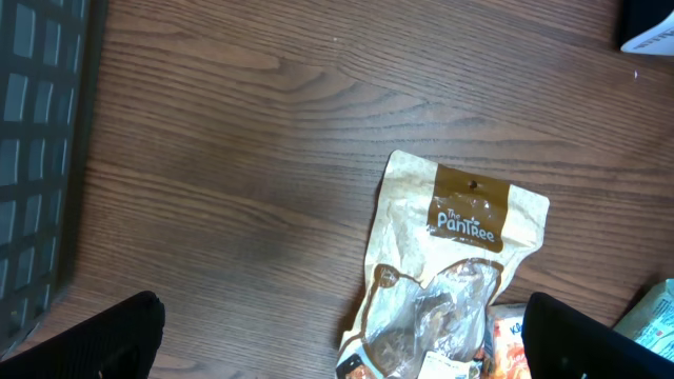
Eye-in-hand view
### Is the beige snack pouch at (459, 224) positioned to the left or right of the gripper in this frame?
right

### How much more must the gripper move forward for its fingers to be level with the beige snack pouch at (459, 224) (mm)? No need to be exact. Leave out the unit.
175

